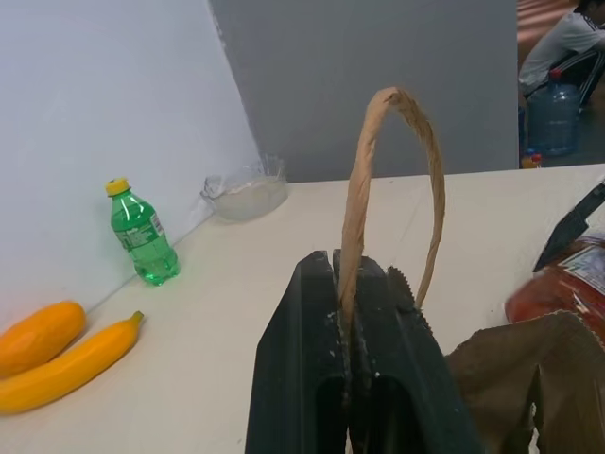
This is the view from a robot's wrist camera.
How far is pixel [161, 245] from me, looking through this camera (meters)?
0.542
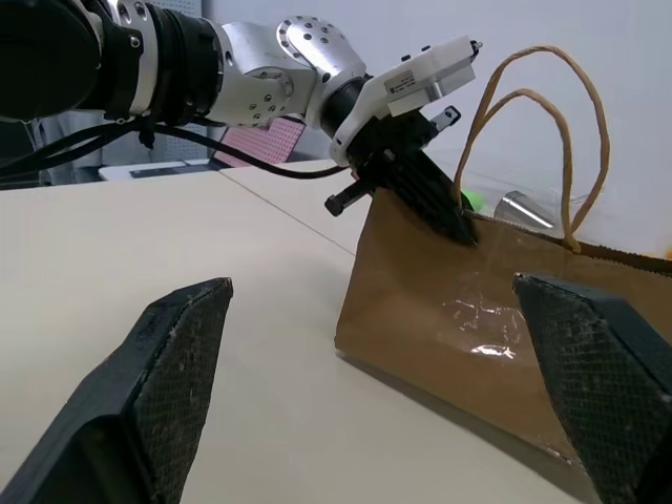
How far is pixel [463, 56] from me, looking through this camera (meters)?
0.219
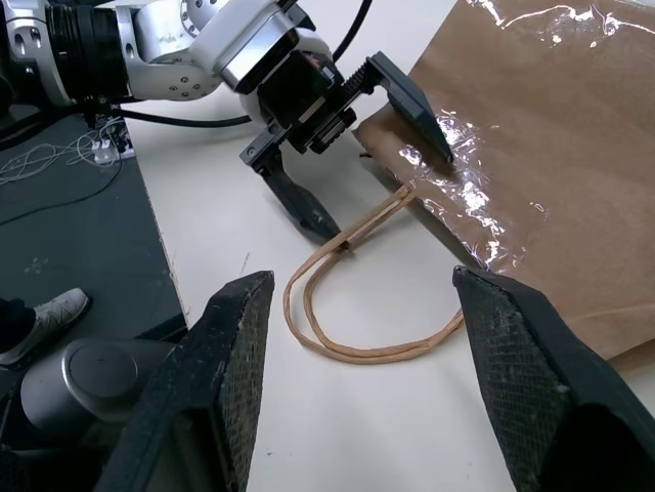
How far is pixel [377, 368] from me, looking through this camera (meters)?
0.194
